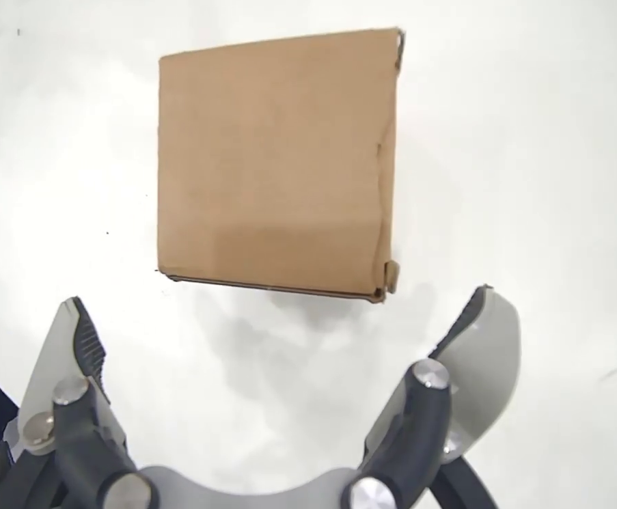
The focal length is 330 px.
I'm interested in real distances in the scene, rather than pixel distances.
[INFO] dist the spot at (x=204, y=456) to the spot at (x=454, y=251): 20.7 centimetres
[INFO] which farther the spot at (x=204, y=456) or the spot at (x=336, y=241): the spot at (x=204, y=456)
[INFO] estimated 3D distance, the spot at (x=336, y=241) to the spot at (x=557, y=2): 17.8 centimetres
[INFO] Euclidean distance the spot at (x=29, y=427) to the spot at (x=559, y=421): 23.8 centimetres
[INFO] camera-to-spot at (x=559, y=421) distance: 17.8 centimetres
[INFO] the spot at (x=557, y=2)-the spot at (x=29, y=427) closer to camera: the spot at (x=29, y=427)
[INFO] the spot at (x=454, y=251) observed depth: 18.1 centimetres
